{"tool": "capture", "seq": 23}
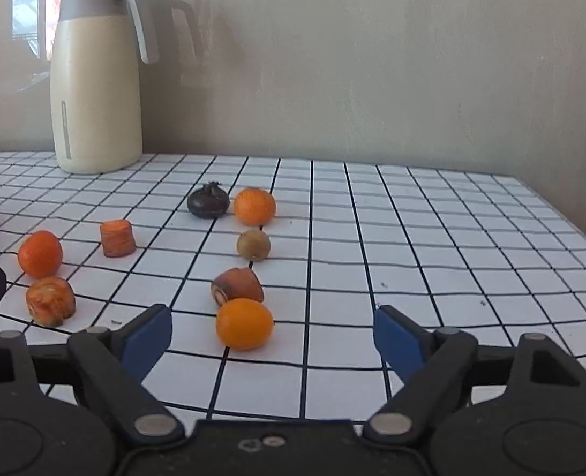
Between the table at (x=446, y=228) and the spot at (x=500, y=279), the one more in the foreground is the spot at (x=500, y=279).
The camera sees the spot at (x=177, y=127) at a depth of 60.6 centimetres.
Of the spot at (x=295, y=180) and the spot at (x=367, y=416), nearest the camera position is the spot at (x=367, y=416).
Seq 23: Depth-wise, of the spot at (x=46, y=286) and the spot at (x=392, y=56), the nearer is the spot at (x=46, y=286).
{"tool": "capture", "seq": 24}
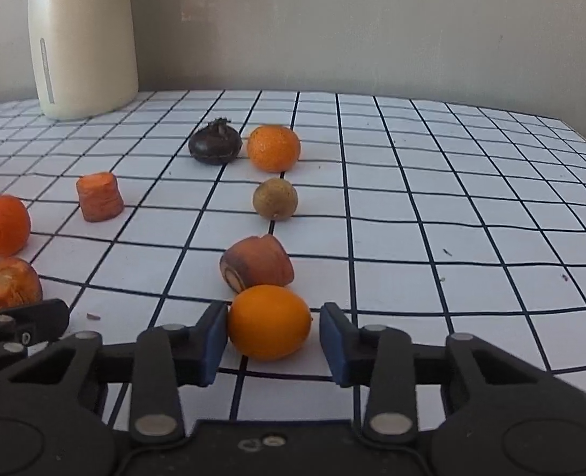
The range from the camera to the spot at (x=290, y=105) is 43.8 centimetres.
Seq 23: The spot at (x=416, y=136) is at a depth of 59.1 centimetres.
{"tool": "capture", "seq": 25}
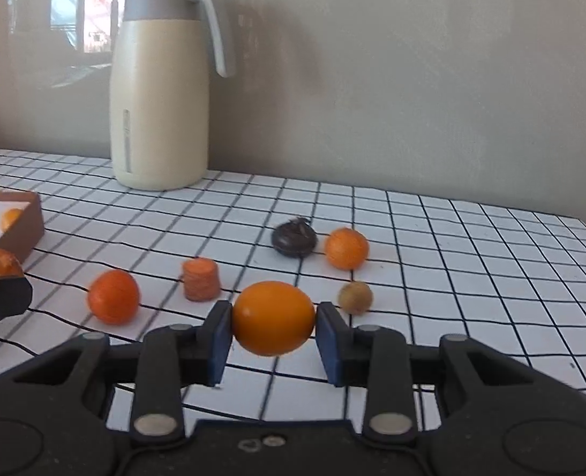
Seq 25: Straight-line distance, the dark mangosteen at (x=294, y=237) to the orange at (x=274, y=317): 23.6 centimetres.
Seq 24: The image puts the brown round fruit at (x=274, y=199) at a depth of 23.8 centimetres.
